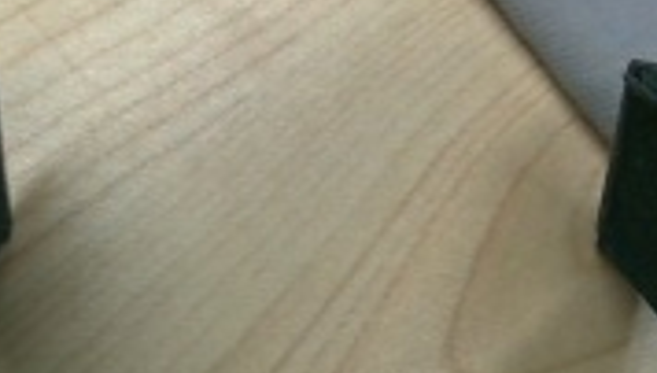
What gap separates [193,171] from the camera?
5.08 inches

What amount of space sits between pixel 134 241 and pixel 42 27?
0.041 m

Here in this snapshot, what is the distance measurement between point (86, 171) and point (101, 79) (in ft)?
0.053

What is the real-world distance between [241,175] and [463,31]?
0.047 m

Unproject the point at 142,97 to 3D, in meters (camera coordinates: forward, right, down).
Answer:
(0.131, -0.031, -0.015)

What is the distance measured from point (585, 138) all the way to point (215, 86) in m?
0.063

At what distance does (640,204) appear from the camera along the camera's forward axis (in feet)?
0.342

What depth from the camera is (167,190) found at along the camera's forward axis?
0.419 ft

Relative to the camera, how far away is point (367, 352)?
12.5 centimetres

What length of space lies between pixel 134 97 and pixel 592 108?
0.253ft

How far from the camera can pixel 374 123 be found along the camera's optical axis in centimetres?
13.4

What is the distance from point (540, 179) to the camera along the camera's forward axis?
136 millimetres

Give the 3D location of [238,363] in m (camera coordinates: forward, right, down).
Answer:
(0.123, -0.014, 0.027)

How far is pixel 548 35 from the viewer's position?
0.141m

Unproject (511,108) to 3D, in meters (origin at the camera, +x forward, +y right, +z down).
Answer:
(0.138, 0.030, -0.013)

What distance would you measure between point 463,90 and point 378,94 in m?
0.015

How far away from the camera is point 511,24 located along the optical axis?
143 millimetres

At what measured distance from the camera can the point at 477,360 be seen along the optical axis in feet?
0.417
